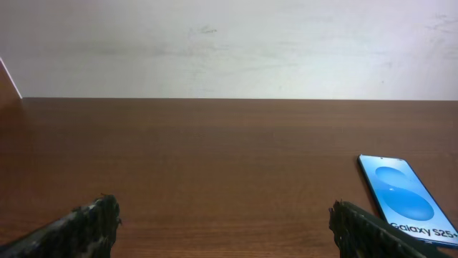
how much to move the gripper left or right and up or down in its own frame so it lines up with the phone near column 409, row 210 23.4 centimeters right, 15.3 centimeters down
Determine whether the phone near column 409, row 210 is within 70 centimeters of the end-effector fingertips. yes
